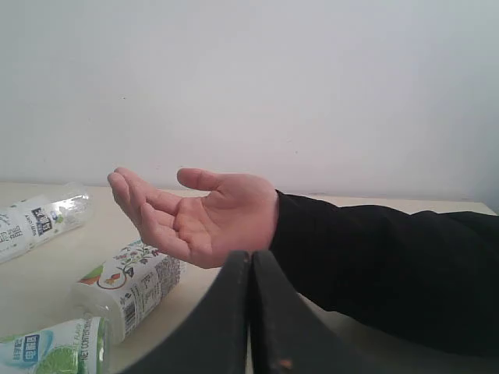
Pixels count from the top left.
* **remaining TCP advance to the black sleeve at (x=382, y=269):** 5.7 inches
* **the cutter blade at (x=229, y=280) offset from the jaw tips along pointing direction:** can't see any cutter blade
